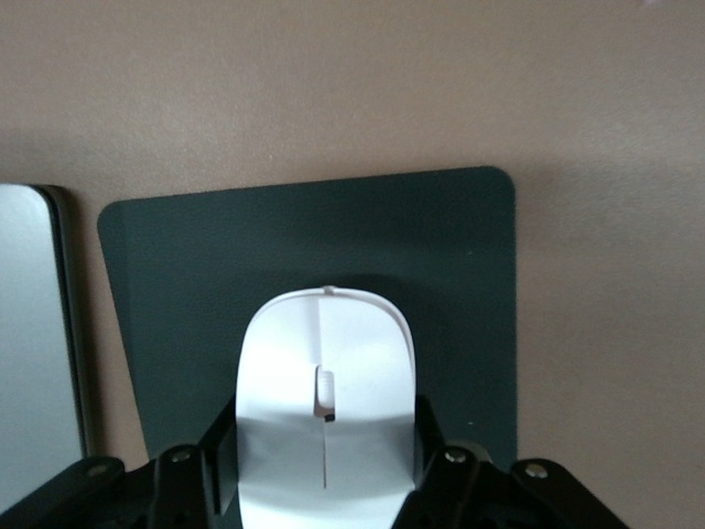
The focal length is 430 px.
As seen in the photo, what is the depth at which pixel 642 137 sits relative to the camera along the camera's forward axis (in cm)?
16.0

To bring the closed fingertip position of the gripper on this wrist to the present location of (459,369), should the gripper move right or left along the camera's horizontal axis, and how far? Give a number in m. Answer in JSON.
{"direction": "right", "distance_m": 0.054}

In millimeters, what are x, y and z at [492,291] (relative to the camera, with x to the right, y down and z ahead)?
(55, 9, 172)

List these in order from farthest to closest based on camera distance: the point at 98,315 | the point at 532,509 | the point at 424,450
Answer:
the point at 98,315 → the point at 424,450 → the point at 532,509

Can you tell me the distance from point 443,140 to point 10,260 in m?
0.169

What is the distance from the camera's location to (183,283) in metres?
0.171

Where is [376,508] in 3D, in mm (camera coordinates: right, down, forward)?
(6, 76, 135)

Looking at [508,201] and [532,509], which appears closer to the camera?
[532,509]

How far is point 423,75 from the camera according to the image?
6.15 inches

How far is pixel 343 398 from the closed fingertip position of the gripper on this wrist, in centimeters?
4.2

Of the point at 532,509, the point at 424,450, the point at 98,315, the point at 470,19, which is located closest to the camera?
the point at 532,509

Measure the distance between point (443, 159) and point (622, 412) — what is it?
5.32 inches

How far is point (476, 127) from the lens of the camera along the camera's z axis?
0.160 m

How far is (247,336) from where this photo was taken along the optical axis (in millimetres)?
133

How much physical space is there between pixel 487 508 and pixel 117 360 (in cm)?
15.5

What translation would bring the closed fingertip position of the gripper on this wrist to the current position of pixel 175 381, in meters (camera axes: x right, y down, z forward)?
(-0.066, -0.014, 0.016)

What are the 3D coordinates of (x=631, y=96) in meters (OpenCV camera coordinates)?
(0.103, -0.064, 0.157)

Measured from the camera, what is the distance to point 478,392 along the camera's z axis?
18.1 cm

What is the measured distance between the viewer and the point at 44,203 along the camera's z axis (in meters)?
0.154

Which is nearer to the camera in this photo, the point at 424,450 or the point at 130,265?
the point at 424,450

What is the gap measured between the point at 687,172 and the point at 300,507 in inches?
7.33

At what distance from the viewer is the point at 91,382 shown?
181 millimetres

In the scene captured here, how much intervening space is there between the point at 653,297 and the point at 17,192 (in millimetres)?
248

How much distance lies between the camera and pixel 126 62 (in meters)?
0.155

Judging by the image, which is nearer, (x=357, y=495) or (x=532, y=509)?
(x=532, y=509)

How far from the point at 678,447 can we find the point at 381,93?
0.652ft

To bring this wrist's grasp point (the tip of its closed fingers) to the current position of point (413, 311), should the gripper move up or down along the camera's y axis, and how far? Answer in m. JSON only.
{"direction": "up", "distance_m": 0.045}
